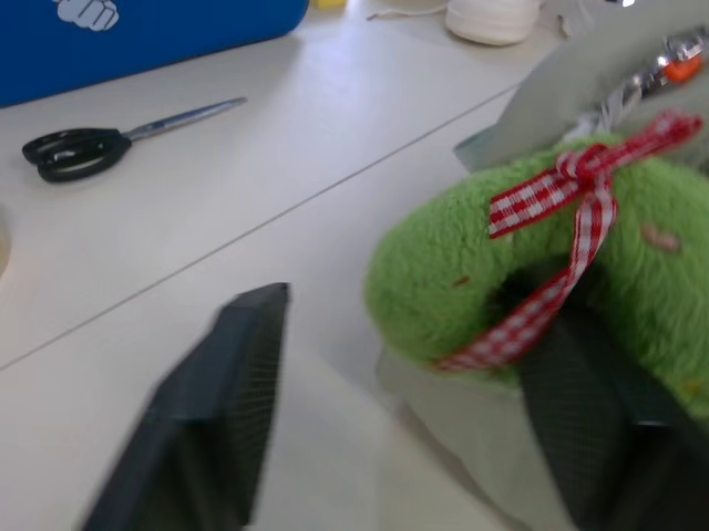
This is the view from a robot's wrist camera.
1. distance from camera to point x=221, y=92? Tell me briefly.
Point x=221, y=92 lies at roughly 39 centimetres from the camera.
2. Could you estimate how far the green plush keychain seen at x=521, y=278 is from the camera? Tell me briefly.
The green plush keychain seen at x=521, y=278 sits 8 centimetres from the camera.
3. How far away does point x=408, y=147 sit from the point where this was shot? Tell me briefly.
The estimated depth of point x=408, y=147 from the camera is 33 centimetres.
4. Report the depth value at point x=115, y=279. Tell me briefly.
Along the camera's viewing axis, point x=115, y=279 is 23 centimetres out.
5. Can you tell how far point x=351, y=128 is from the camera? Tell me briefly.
Point x=351, y=128 sits 35 centimetres from the camera.
